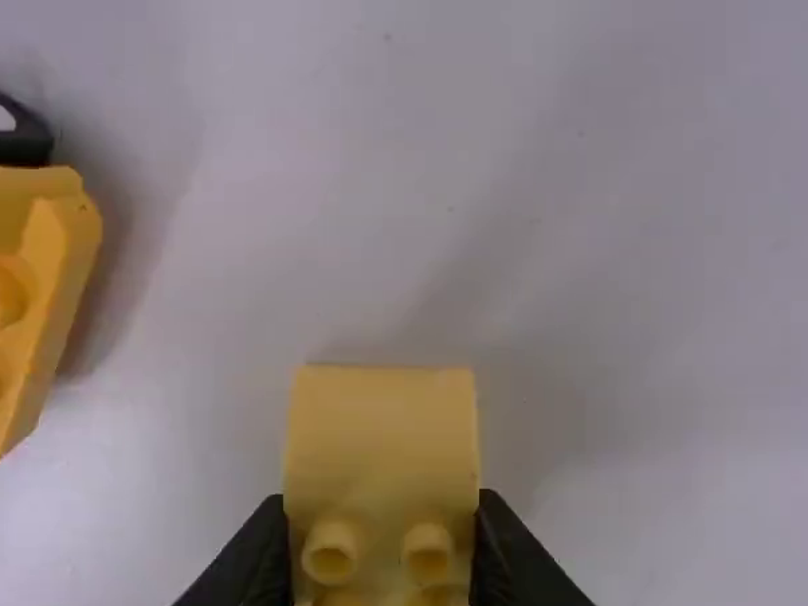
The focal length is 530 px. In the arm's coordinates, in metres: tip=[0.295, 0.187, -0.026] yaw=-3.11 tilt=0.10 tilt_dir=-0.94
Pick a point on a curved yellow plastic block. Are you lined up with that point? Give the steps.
Curved yellow plastic block: pixel (26, 225)
Where the gripper would land: (388, 522)
Error right in the picture ≈ -0.047 m
Error up in the picture ≈ 0.056 m
Picture right, in the arm's axes = (cos(yaw), sin(yaw)) = (cos(-3.11), sin(-3.11)) = (-1.000, -0.032)
Picture up, in the arm's axes = (-sin(yaw), cos(yaw)) = (0.032, -1.000)
Move = error right * picture right + error up * picture up = -0.047 * (-1.000, -0.032) + 0.056 * (0.032, -1.000) = (0.049, -0.054) m
Target = tip + move = (0.295, 0.187) + (0.049, -0.054) = (0.344, 0.133) m
Length of the move = sqrt(0.049^2 + (-0.054)^2) = 0.073 m
Lined up (within 0.02 m)? 0.073 >= 0.02, so no
